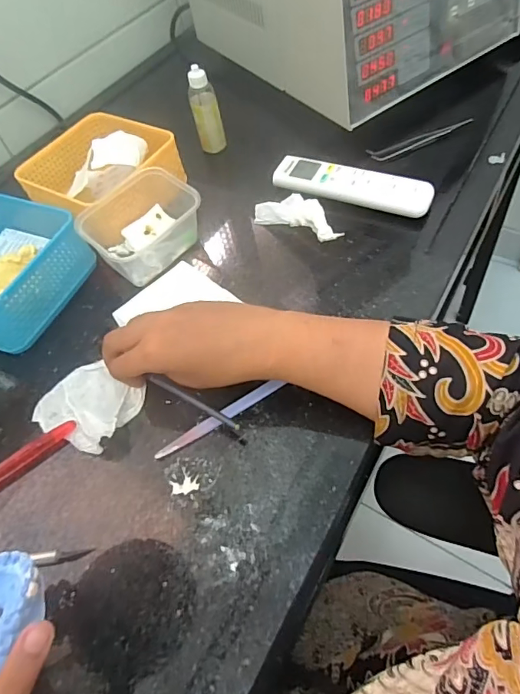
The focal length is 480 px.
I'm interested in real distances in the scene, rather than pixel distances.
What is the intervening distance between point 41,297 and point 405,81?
1.588 ft

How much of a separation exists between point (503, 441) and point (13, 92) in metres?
0.704

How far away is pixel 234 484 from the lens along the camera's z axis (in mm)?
359

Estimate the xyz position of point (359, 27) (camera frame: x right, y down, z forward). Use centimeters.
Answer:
(10.8, -34.6, 47.7)

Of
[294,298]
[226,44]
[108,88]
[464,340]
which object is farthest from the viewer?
[108,88]

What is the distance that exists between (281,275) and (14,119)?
1.531ft

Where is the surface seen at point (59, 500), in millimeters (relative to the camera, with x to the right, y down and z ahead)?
(-146, 110, 372)

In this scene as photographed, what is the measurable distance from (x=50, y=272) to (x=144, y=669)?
0.317 metres

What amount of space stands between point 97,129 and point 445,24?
43.6 centimetres

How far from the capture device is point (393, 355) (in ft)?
1.075

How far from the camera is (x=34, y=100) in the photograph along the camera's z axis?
645mm

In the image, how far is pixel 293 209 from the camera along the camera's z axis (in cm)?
47.6

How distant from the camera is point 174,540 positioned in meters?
0.344

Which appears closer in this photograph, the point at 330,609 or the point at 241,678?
the point at 241,678

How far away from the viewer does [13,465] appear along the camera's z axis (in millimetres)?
389

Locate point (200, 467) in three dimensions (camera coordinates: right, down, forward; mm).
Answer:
(-43, 88, 370)

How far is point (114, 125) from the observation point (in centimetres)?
53.3

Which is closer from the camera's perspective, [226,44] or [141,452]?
[141,452]

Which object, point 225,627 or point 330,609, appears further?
point 330,609

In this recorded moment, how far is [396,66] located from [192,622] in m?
0.582

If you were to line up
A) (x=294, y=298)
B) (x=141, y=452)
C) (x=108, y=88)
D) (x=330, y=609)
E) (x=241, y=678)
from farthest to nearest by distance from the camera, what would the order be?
(x=108, y=88) > (x=330, y=609) > (x=294, y=298) > (x=141, y=452) > (x=241, y=678)

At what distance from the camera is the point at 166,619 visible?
32.1cm

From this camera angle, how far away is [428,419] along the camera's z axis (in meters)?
0.325
